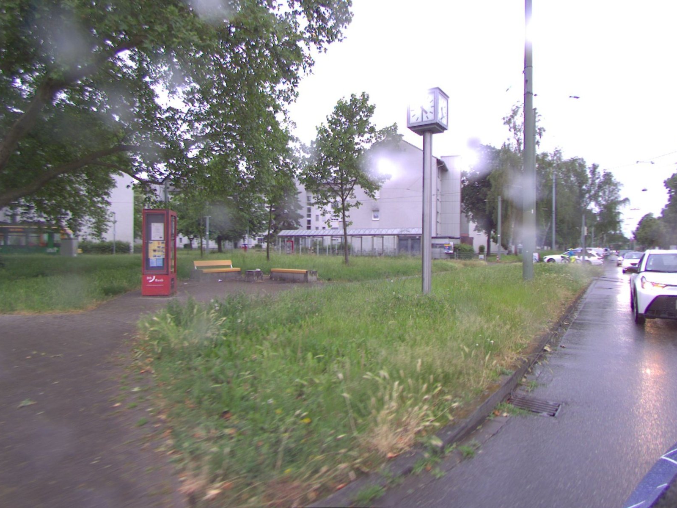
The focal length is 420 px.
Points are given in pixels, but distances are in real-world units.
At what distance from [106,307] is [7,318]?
5.60ft

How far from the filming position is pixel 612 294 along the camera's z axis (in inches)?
541

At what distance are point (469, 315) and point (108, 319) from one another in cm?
642

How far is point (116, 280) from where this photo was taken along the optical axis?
1251 cm

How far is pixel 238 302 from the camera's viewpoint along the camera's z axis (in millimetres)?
7837

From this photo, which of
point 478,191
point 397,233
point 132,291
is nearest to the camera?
point 132,291

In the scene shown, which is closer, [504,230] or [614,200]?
[504,230]

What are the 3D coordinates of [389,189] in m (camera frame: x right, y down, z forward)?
(6.32, -7.69, 51.48)

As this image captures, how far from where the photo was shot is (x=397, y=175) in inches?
2013

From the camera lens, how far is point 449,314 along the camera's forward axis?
743cm

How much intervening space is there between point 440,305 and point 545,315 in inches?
102

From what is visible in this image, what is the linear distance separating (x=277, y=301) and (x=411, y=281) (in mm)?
4289

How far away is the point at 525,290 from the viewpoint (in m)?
9.57

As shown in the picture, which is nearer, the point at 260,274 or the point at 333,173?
the point at 260,274

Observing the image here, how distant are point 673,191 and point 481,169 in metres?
31.4

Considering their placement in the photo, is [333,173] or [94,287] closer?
[94,287]

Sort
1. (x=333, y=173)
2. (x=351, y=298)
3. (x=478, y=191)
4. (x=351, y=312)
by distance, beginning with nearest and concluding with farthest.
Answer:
(x=351, y=312) < (x=351, y=298) < (x=333, y=173) < (x=478, y=191)

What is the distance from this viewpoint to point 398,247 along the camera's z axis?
43956 mm

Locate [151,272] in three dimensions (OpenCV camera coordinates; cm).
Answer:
(-481, 46, 1083)

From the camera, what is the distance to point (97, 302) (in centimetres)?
948

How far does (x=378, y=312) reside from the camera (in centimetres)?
715

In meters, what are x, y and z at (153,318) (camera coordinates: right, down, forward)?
(-2.88, 0.97, 6.56)

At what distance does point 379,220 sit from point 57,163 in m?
39.1
